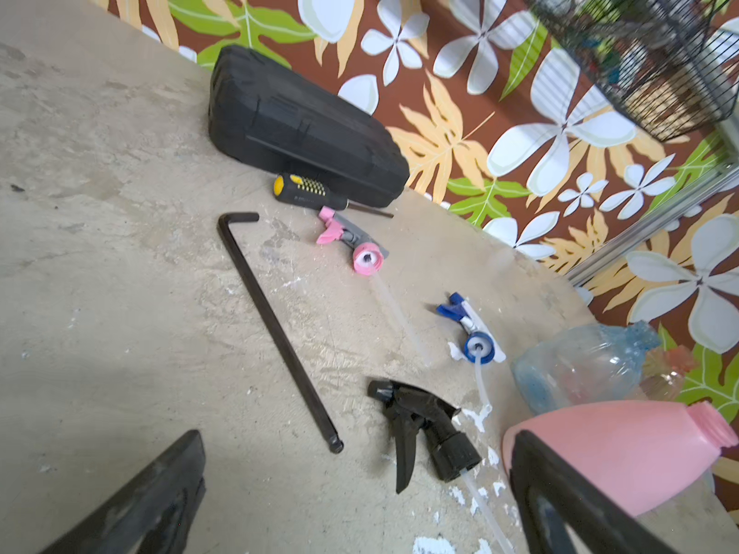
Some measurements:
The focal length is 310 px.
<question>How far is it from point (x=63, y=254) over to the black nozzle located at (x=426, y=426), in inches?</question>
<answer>10.6 in.</answer>
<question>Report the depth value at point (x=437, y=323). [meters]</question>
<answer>0.362 m.</answer>
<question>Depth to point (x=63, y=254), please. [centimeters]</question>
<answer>17.8 cm.</answer>
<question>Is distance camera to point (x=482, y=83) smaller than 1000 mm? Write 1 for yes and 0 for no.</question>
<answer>1</answer>
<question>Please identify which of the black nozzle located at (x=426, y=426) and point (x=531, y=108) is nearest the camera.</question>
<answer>The black nozzle located at (x=426, y=426).</answer>
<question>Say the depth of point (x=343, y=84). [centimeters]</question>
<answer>48.1 cm.</answer>
